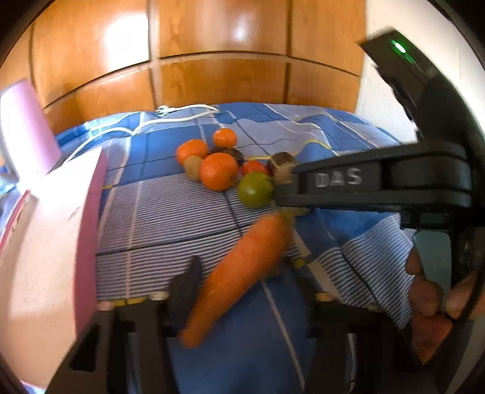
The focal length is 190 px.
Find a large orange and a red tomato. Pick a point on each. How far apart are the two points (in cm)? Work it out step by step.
Large orange: pixel (218, 171), depth ≈ 17.6 cm
Red tomato: pixel (251, 166), depth ≈ 19.0 cm
Offset across the image ≈ 3.4 cm
Depth offset = 19.0 - 17.6 = 1.4 cm
Distance = √(offset across the image² + depth offset²) = √(3.4² + 1.4²) = 3.7 cm
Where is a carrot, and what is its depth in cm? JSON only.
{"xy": [261, 248], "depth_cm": 11.1}
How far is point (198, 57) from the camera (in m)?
0.358
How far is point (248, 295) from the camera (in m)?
0.112
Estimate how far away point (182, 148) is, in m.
0.211
